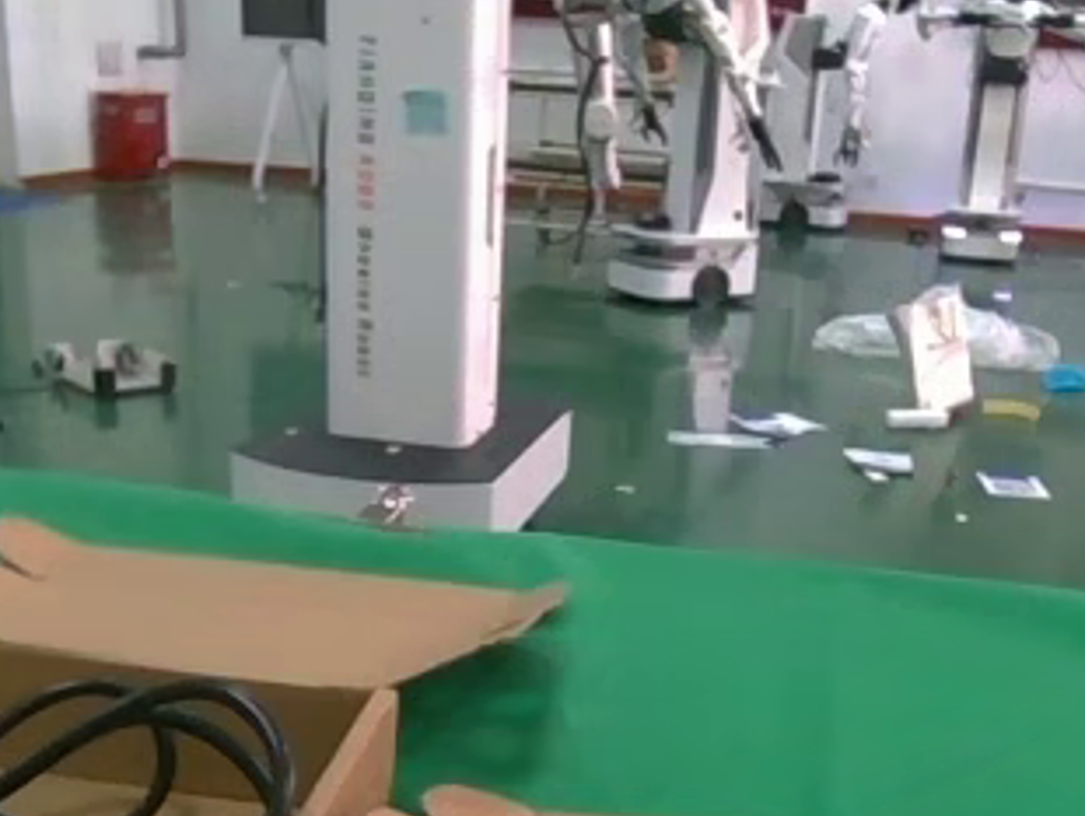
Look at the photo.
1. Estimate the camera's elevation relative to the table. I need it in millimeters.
268
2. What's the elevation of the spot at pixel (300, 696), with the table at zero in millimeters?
45
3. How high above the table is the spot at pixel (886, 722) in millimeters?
0
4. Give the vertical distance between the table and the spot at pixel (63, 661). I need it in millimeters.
45
